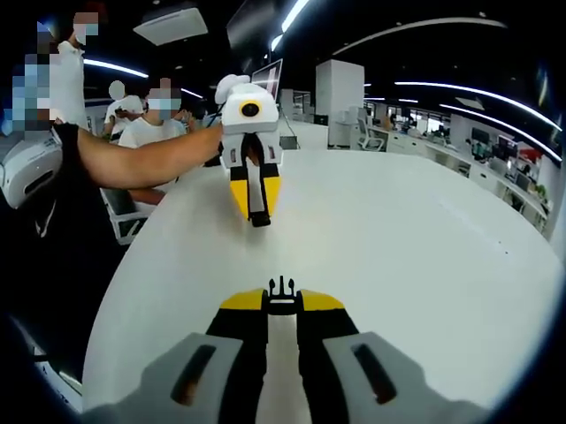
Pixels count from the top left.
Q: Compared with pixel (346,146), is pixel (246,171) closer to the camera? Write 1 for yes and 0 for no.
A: 1
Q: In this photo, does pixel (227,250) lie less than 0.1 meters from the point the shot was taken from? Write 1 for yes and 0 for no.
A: 0
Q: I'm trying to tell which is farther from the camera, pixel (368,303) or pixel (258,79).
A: Pixel (258,79).
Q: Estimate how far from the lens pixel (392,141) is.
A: ~2.455 meters.
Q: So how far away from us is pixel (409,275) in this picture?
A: ~0.153 meters.
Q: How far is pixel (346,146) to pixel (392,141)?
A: ~1.720 meters.
